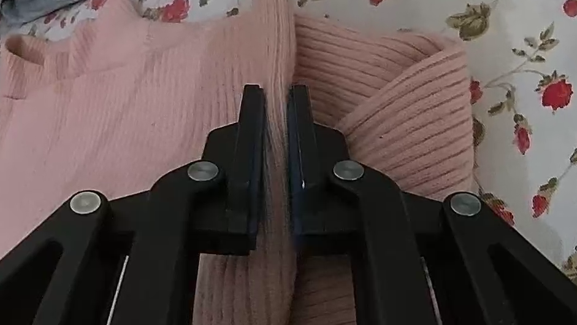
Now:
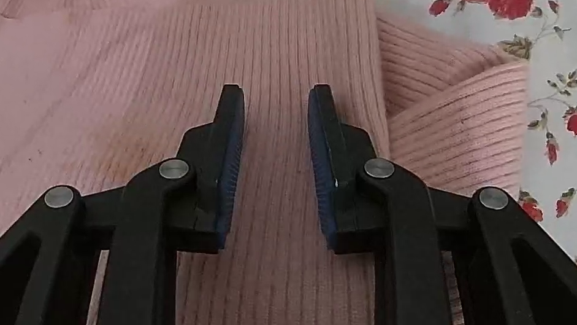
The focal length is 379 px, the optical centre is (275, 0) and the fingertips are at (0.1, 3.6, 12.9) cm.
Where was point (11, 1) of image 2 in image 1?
[16, 84]
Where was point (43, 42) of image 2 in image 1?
[41, 120]
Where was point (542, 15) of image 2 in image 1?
out of view
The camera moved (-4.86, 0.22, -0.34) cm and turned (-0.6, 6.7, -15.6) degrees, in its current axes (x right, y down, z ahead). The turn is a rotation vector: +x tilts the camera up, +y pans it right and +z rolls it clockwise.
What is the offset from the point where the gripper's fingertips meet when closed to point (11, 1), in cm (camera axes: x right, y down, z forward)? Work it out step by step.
Same point in image 1: (16, 84)
Lens distortion: too large to triangulate
Depth by eye ≈ 19.4 cm
Right of the camera ≈ -16.5 cm
Down from the camera ≈ 0.1 cm
From the fingertips = (right, down, depth) - fingertips = (-16.5, 0.1, 19.4) - (0.1, 3.6, 12.9) = (-16.6, -3.5, 6.5) cm
Between the fingers? no
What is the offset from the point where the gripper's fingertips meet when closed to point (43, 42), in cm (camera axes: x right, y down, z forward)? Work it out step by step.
Same point in image 1: (41, 120)
Lens distortion: too large to triangulate
Depth by eye ≈ 16.6 cm
Right of the camera ≈ -11.8 cm
Down from the camera ≈ 2.1 cm
From the fingertips = (right, down, depth) - fingertips = (-11.8, 2.1, 16.6) - (0.1, 3.6, 12.9) = (-11.9, -1.5, 3.7) cm
Between the fingers? no
